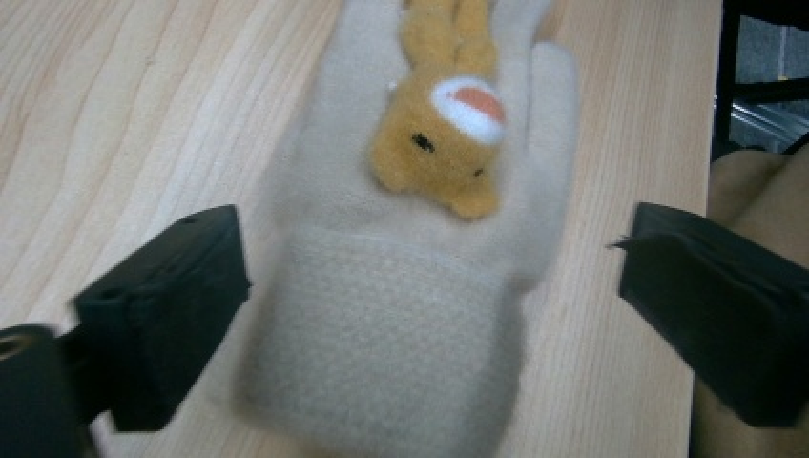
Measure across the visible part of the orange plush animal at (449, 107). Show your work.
True size ~ 3.1 cm
Opposite edges: (389, 103), (503, 111)
Size in the image = sqrt((503 - 389)**2 + (111 - 103)**2) = 114 px
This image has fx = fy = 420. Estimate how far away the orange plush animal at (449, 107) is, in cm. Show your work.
Distance from the camera = focal length * true size / size in the image = 420 * 3.1 / 114 = 11.4 cm
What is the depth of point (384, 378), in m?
0.097
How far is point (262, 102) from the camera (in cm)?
16.1
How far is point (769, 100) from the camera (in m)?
0.984
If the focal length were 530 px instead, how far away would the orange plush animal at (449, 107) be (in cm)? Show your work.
Distance from the camera = focal length * true size / size in the image = 530 * 3.1 / 114 = 14.4 cm
